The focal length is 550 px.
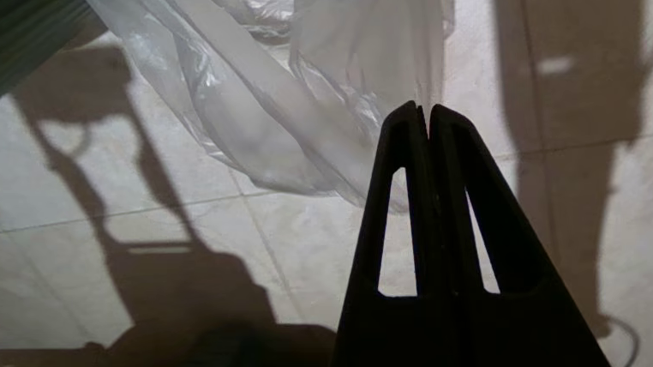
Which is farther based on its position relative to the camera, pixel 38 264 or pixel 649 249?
pixel 38 264

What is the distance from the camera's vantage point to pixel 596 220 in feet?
1.729

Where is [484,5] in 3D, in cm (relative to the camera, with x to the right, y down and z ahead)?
(12.5, -14.1, 42.1)

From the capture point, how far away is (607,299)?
0.588m

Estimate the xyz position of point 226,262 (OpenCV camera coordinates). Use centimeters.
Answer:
(-11.3, 9.0, 65.9)

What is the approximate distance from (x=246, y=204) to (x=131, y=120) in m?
0.141

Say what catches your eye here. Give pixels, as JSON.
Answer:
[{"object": "bag", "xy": [242, 5]}]

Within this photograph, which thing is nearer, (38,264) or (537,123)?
(537,123)

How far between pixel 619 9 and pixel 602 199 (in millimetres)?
191

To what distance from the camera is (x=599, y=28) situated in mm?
413

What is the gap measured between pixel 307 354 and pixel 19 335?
0.405 m

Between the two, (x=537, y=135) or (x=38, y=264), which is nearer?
(x=537, y=135)

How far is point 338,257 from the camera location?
0.624 metres

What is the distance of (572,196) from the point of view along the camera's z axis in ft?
1.691

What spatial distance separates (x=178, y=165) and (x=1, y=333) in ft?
1.437

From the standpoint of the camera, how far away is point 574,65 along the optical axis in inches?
17.15

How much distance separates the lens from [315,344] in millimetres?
720

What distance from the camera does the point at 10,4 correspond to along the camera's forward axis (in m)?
0.308
